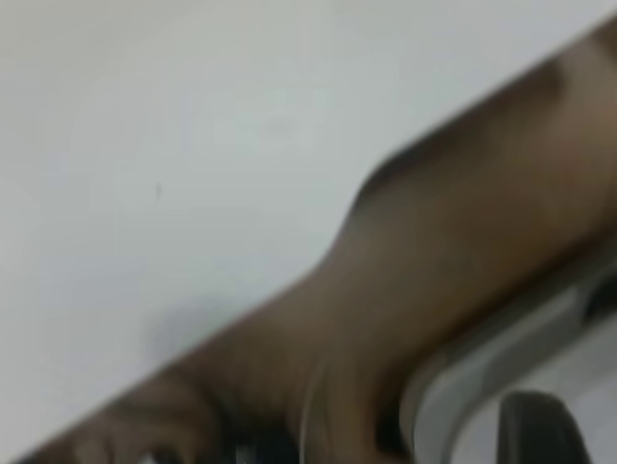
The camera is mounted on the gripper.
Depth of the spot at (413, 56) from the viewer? 418 mm
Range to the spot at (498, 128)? 1194 mm
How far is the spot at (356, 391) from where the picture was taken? 1192 mm
